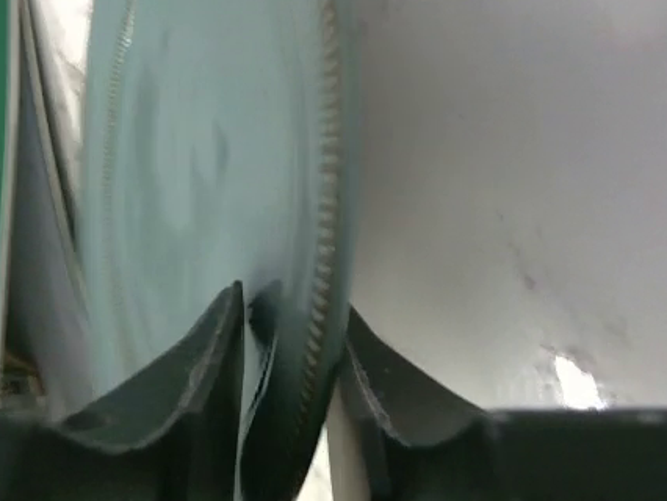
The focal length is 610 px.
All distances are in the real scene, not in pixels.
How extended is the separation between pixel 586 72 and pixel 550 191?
0.027m

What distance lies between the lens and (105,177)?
0.251 meters

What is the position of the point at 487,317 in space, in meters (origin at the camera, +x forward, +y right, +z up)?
(0.161, 0.039, -0.017)

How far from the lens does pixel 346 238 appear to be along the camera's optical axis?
10.2 cm

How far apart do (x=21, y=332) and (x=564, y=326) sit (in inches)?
11.95

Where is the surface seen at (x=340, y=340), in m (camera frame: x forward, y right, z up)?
(0.103, 0.001, -0.015)

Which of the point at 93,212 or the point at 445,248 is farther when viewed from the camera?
the point at 93,212

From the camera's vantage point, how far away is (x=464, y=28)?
0.151 meters

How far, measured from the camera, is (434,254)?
168mm

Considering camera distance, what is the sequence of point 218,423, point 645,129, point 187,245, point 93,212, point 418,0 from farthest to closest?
point 93,212
point 187,245
point 418,0
point 645,129
point 218,423

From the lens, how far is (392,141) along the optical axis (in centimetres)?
17.1

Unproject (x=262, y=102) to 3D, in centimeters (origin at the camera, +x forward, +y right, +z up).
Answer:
(16.7, -2.0, 4.1)

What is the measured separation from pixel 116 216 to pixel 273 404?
0.519ft

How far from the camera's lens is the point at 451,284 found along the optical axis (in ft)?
0.546

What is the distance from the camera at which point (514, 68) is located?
0.145 meters

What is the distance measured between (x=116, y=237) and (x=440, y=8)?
161mm

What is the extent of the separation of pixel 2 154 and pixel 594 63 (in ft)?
0.843

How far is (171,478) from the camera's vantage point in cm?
6.4

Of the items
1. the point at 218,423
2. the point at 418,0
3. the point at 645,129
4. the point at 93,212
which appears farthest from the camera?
the point at 93,212

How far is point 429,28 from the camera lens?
0.157 meters

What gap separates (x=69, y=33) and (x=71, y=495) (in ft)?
0.936

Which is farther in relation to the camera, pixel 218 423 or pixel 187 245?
pixel 187 245

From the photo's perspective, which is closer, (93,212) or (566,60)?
(566,60)
